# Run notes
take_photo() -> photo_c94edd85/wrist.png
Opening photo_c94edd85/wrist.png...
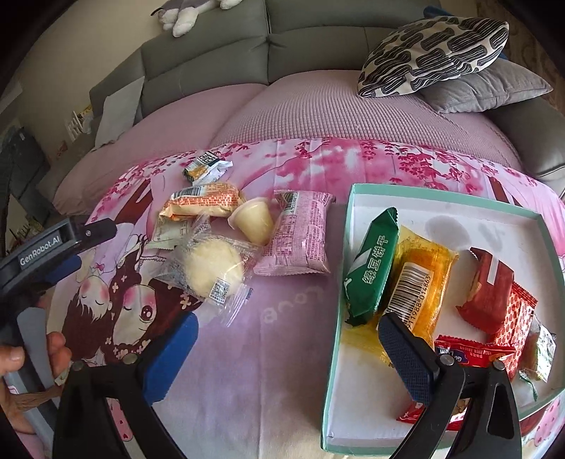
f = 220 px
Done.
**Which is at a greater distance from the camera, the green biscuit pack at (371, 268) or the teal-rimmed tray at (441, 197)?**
The teal-rimmed tray is deeper.

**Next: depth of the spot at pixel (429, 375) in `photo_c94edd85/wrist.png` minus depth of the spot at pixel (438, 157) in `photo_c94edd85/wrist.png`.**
Estimated -18.5cm.

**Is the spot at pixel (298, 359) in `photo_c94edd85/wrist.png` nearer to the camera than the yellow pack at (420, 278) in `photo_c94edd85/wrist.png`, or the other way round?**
Looks like the yellow pack at (420, 278) in `photo_c94edd85/wrist.png`.

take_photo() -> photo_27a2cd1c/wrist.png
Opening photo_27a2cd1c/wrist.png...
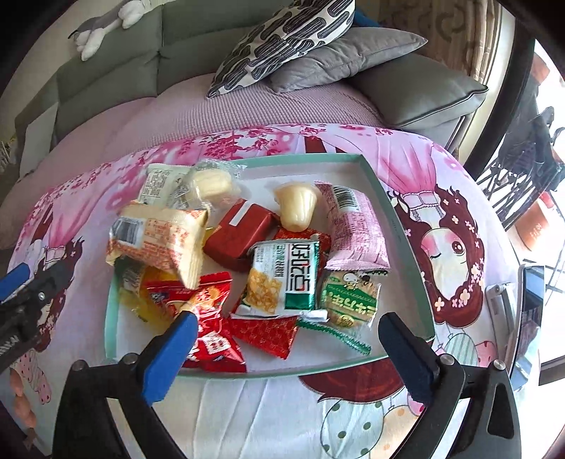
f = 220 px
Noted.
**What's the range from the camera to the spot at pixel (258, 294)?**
Looks like 15.1cm.

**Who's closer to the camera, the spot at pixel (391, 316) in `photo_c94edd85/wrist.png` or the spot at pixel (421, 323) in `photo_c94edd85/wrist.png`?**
The spot at pixel (391, 316) in `photo_c94edd85/wrist.png`.

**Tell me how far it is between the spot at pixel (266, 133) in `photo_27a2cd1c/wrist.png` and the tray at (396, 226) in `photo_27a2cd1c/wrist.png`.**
Straight line: 24.9cm.

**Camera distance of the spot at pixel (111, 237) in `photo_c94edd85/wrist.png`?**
14.3cm from the camera.

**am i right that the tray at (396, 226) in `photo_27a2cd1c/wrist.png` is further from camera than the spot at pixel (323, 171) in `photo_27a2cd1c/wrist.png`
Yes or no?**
no

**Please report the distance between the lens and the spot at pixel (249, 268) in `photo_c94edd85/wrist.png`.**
It's roughly 19.0cm from the lens.

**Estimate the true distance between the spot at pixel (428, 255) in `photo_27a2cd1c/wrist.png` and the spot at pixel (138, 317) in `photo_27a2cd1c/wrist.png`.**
roughly 31.1cm

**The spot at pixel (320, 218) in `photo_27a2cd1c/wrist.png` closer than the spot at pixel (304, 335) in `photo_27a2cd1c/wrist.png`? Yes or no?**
no

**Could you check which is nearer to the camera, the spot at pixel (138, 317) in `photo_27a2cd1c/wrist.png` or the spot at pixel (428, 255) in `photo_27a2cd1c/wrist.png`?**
It's the spot at pixel (138, 317) in `photo_27a2cd1c/wrist.png`.

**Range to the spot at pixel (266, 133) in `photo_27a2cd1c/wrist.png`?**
31.7cm, roughly.

